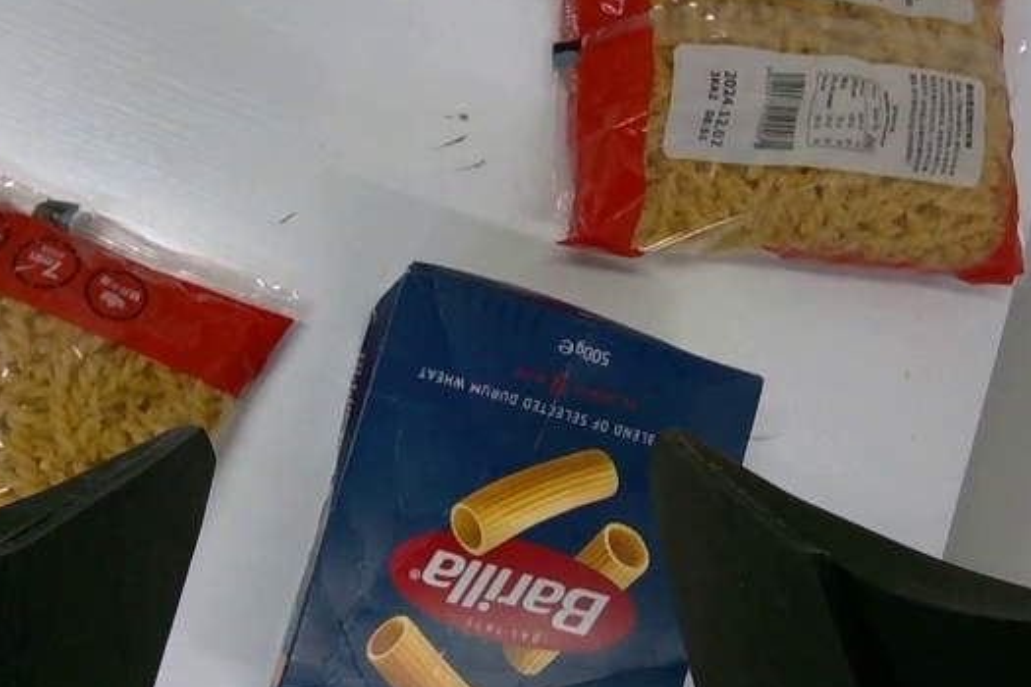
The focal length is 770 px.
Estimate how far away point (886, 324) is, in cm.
37.9
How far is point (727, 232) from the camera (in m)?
0.33
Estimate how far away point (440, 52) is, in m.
0.34
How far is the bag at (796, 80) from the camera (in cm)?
34.0
